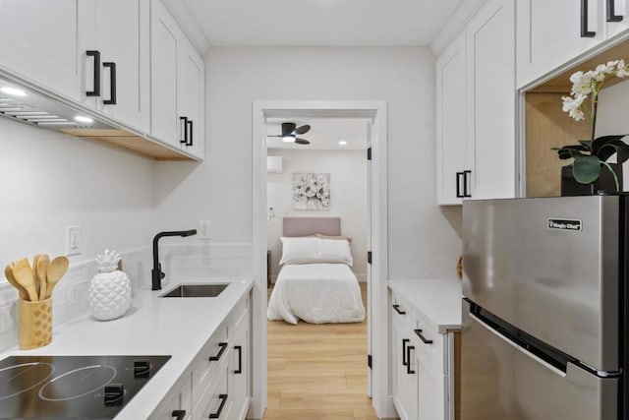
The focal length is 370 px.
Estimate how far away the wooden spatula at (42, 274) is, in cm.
122.9
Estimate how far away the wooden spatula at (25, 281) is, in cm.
118.4
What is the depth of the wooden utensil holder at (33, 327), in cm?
118.8
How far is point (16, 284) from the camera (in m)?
1.159
